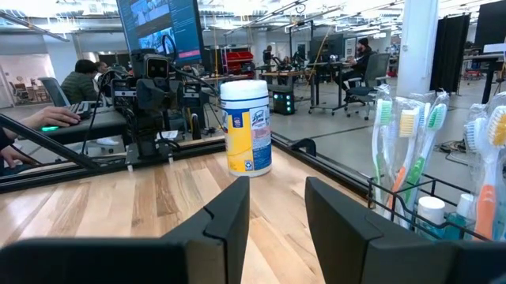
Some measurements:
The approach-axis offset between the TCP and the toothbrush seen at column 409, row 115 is sixteen centimetres.
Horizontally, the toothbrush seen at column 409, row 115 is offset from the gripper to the right.
